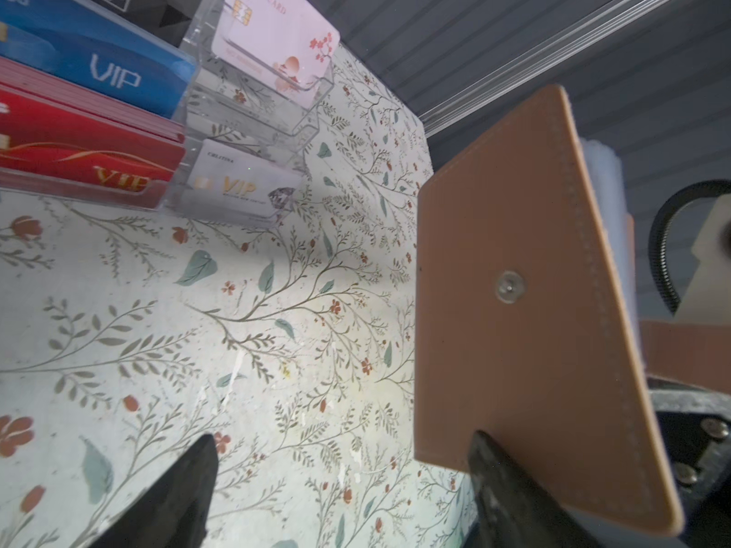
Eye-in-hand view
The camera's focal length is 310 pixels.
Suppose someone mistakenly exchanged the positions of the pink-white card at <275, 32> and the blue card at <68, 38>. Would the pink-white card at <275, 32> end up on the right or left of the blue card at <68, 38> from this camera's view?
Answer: left
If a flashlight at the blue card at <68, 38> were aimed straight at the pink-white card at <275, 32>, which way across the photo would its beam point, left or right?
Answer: right
